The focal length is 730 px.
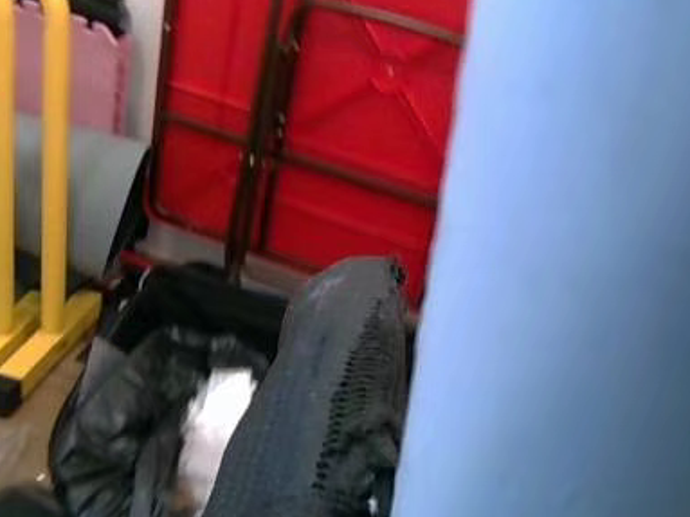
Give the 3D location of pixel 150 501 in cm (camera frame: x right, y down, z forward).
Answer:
(-21.8, 27.2, 85.9)

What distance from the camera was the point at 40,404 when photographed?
1.170 meters

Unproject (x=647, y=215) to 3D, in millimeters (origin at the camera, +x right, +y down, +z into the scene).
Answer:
(20, -3, 48)

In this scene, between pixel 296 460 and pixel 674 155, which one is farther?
pixel 296 460

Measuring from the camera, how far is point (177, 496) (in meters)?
0.888

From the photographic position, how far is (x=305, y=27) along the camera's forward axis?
1112mm

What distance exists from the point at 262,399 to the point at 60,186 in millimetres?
1130

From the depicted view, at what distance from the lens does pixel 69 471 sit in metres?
0.871

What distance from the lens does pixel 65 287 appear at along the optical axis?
1210 millimetres

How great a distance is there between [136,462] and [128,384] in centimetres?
10.7

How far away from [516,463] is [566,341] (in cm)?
1.0

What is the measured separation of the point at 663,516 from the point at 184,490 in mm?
917

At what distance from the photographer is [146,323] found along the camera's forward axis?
1.045m

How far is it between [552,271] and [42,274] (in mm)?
1230

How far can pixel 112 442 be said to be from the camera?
0.900 meters

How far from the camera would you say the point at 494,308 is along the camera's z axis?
5.4 centimetres

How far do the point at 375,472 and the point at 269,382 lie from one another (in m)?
0.014

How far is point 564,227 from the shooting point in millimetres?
50

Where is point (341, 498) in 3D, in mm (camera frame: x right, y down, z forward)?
(0, 21, 66)
